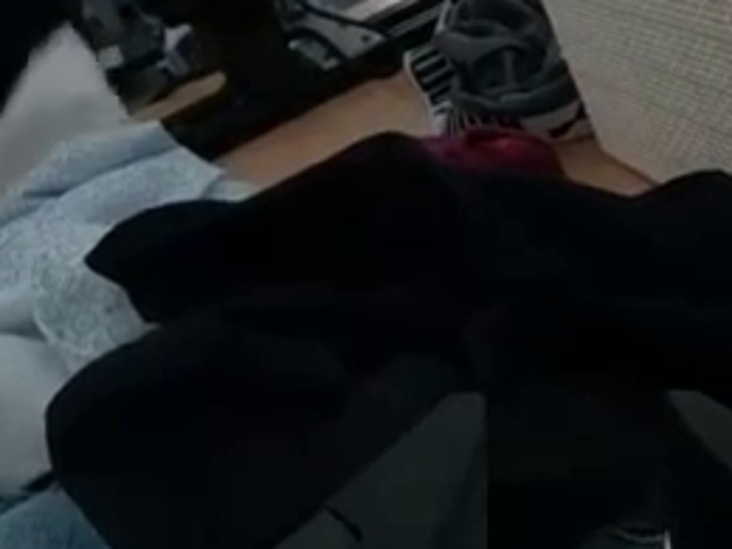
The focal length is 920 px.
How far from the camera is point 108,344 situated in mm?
265

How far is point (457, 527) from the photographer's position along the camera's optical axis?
75 mm

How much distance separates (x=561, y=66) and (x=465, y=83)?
0.067 meters

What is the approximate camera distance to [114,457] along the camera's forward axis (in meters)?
0.188

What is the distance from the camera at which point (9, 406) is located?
26.1 centimetres

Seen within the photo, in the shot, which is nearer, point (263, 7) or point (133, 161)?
point (133, 161)

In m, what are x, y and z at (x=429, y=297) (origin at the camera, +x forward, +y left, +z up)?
(0.215, -0.015, -0.005)

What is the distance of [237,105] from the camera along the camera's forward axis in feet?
2.228

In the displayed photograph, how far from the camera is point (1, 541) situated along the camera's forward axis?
222mm

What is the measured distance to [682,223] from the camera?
251 mm

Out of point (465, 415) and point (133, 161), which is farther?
point (133, 161)

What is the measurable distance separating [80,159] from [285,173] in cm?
21.2

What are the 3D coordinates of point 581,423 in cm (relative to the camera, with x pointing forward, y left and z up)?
(19.5, -4.7, -3.3)

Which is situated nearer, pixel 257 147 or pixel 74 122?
pixel 74 122

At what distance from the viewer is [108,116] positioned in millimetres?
448

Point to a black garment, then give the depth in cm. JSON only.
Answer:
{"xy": [454, 294], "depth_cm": 21.6}

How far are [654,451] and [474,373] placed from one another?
0.044 m

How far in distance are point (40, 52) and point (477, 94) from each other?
0.730ft
